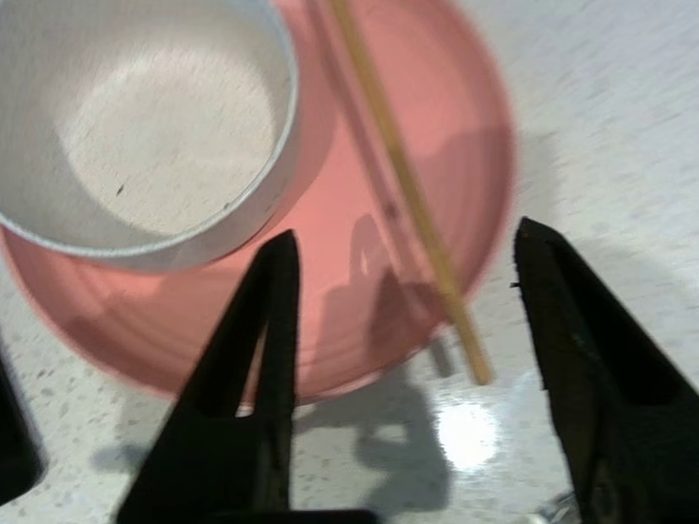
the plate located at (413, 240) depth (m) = 0.22
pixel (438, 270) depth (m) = 0.21
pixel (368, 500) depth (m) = 0.20
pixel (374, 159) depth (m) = 0.23
